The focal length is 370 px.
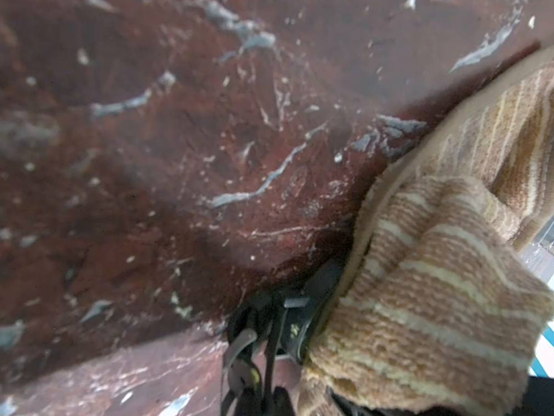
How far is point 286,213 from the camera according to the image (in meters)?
0.106

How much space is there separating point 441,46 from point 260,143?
67mm

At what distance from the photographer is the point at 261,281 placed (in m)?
0.115

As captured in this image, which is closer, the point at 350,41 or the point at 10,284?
the point at 10,284

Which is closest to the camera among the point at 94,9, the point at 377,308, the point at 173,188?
the point at 94,9

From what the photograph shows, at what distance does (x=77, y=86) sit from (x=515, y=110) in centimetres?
16.4

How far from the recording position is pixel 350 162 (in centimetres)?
11.3

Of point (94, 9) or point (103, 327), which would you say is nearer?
point (94, 9)

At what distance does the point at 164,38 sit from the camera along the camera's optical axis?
6.3 centimetres

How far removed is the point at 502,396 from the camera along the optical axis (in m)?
0.095

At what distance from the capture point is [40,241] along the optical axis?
67 millimetres

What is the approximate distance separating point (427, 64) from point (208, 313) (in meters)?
0.096

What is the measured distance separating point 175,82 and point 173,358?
7.5 centimetres

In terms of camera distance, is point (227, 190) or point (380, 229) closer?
point (227, 190)

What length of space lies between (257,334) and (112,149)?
64mm

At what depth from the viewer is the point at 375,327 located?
0.101m

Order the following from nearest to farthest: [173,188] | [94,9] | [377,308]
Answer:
[94,9]
[173,188]
[377,308]

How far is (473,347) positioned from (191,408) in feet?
0.292

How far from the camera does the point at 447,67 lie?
0.120 m

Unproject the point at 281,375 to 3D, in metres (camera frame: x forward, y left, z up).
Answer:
(0.150, -0.002, -0.062)

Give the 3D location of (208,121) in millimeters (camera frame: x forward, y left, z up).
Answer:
(76, 15, 17)

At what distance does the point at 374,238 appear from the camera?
0.379ft

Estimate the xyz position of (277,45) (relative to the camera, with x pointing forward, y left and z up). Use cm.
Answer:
(7.8, 0.0, 3.3)
